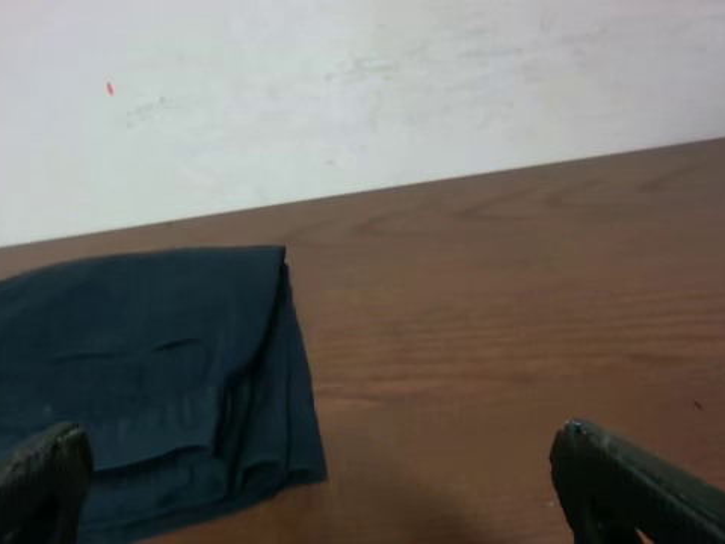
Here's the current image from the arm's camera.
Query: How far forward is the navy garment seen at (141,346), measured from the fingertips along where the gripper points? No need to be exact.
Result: 19 cm more.
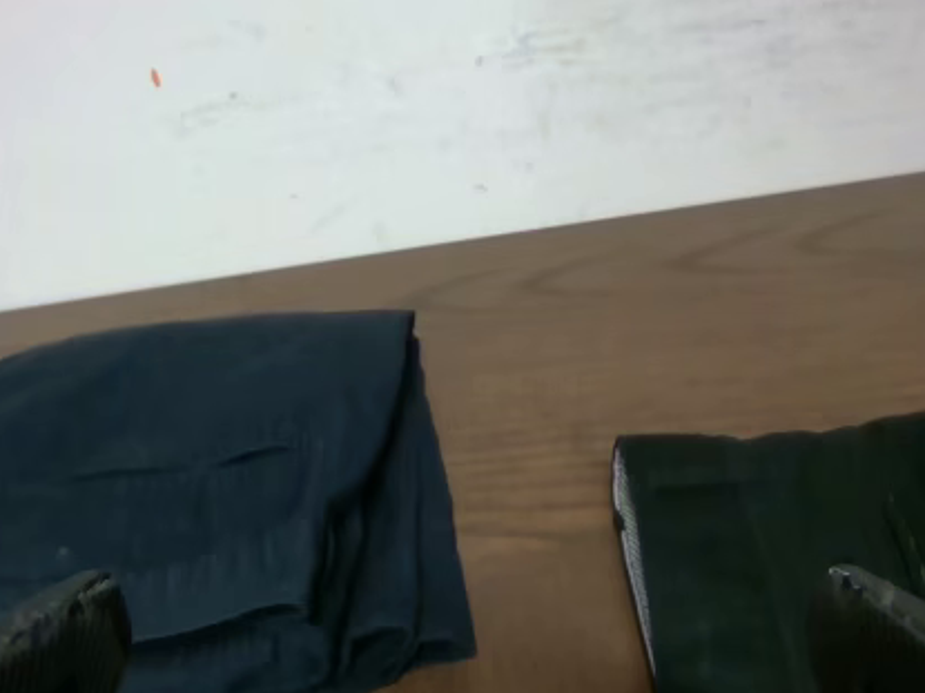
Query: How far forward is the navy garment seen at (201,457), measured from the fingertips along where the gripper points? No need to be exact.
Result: 19 cm more.
